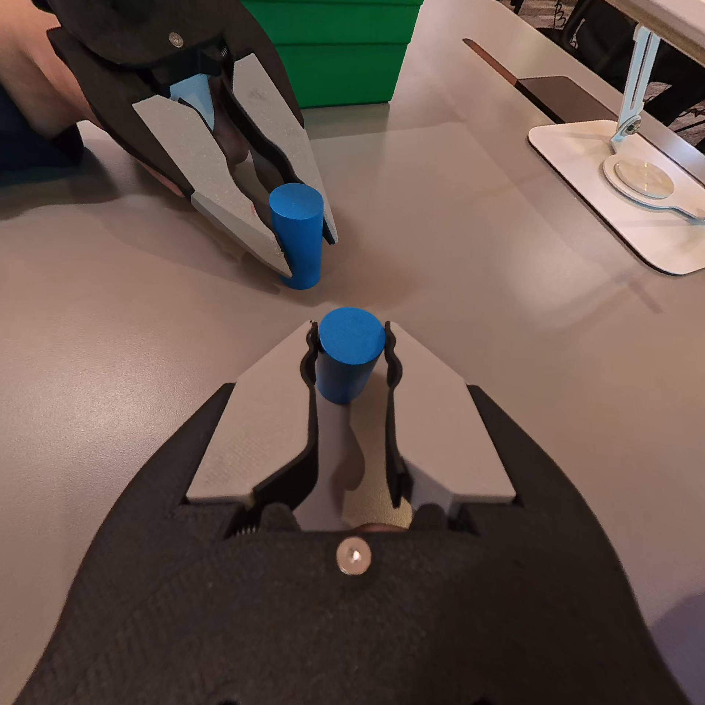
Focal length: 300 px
Question: please estimate depth for the spot at pixel <495, 409>
(in mm) Number only.
Answer: 85

Question: Check whether the distance from the camera to the spot at pixel <248, 452> exceeds 200 millimeters. Reply YES or NO.
Answer: NO.

Question: Tell me how far it is between the spot at pixel <150, 447> and the spot at pixel <3, 622>. (in mm) Number only.
Answer: 77

Question: camera to the spot at pixel <150, 447> distance pls
(in mm) Number only.
Answer: 153

Question: Can you tell how far the spot at pixel <26, 369> is from the camera in mm? Number only.
Answer: 161

Question: Quick check: how far is the spot at pixel <417, 334> from the spot at pixel <248, 452> in mm? Number only.
Answer: 155

Question: What distance is the spot at pixel <3, 622> from the camera at in mm? Number only.
Answer: 119

Question: The spot at pixel <417, 334> — depth in mm? Number only.
Answer: 205

